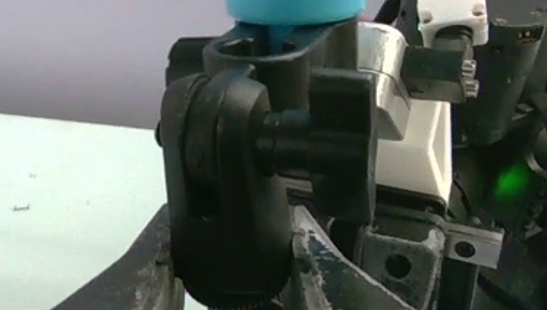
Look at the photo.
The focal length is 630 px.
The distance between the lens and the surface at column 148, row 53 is 723 millimetres.
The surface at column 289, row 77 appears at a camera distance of 117 millimetres.
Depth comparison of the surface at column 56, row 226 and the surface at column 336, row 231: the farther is the surface at column 56, row 226.
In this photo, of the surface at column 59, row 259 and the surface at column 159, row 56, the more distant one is the surface at column 159, row 56.
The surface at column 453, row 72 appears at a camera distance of 173 millimetres.
